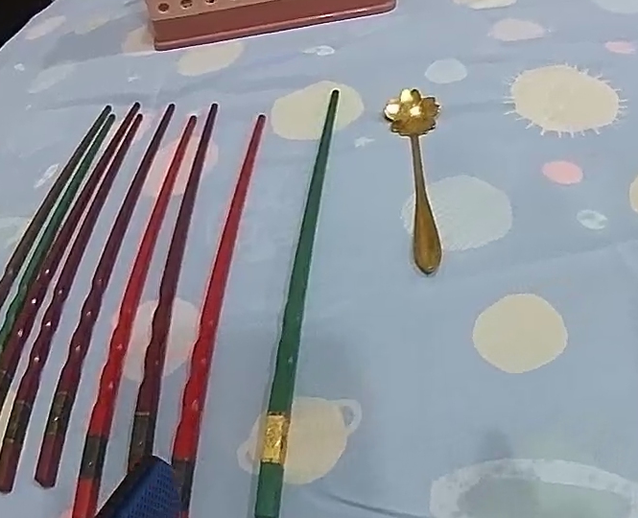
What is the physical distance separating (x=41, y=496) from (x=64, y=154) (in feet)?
0.734

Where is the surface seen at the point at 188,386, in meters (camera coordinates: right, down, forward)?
(-0.051, 0.047, 0.221)

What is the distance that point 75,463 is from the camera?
0.211 meters

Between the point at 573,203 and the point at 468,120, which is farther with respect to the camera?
the point at 468,120

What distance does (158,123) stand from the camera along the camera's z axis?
1.157ft

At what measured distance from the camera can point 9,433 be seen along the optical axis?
0.221 metres

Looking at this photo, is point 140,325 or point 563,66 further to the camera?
point 563,66

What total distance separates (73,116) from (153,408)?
0.837 ft

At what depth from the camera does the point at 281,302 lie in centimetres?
24.4

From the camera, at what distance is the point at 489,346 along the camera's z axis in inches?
8.27

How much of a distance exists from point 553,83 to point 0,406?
33.2 cm

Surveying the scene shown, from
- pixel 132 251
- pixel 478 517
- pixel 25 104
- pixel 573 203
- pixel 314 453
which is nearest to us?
pixel 478 517

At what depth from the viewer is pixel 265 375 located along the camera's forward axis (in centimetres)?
22.2

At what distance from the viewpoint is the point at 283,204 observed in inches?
11.13

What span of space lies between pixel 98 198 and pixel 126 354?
109mm

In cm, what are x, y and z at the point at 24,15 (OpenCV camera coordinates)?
(-40.9, -32.6, 68.6)

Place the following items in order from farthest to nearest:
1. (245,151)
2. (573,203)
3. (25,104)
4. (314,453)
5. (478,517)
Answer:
(25,104), (245,151), (573,203), (314,453), (478,517)

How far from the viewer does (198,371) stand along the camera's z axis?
22.4cm

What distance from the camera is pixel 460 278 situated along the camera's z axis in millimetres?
234

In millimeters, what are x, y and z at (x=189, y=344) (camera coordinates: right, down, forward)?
(-54, 34, 238)

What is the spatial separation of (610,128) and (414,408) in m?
0.187

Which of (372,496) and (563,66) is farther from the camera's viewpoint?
(563,66)

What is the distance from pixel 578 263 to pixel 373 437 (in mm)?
111
